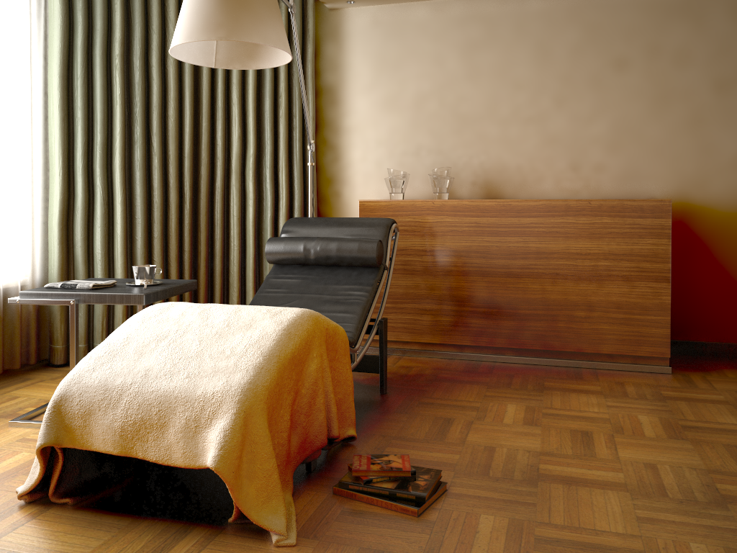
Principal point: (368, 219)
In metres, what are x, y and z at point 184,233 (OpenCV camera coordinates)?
(-1.06, 0.08, 3.67)

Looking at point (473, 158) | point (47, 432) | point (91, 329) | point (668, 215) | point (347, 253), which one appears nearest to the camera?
point (47, 432)

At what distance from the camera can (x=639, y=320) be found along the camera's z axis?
3.29 m

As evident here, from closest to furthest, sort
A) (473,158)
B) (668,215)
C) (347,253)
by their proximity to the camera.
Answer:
(347,253) < (668,215) < (473,158)

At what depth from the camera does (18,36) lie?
3.22 metres

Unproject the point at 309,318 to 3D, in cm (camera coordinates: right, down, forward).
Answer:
(-19, 32, 204)

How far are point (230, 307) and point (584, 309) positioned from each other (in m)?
2.04

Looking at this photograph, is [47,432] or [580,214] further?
[580,214]

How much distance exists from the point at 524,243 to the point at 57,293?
7.48ft

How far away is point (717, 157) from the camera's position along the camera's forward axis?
3.58 m

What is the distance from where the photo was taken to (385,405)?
273 cm

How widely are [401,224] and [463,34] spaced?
1.29 metres

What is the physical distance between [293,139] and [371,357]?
5.33 ft

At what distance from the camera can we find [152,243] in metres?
3.56

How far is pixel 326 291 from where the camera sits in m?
2.88

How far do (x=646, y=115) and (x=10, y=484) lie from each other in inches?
138

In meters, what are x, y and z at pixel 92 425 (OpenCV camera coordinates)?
(-0.75, 0.56, 1.72)

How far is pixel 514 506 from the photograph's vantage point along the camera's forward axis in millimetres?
1796

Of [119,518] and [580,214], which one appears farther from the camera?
[580,214]

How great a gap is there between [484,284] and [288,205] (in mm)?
1289

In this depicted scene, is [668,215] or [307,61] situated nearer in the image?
[668,215]

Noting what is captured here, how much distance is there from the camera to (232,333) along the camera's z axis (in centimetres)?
191

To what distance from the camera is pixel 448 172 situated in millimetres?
3699
